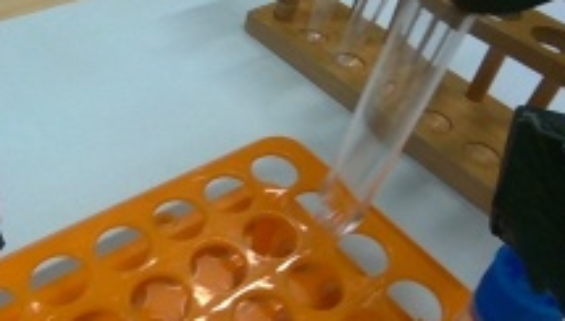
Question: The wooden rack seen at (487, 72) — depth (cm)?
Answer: About 32.6 cm.

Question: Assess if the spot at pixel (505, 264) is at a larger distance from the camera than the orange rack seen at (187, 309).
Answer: No.

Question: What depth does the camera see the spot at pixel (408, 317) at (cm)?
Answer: About 19.6 cm.

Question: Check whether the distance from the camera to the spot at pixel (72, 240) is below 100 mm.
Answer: No.

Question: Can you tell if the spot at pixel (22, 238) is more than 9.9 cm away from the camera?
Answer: Yes.

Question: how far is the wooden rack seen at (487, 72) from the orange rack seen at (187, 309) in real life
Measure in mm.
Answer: About 225 mm.

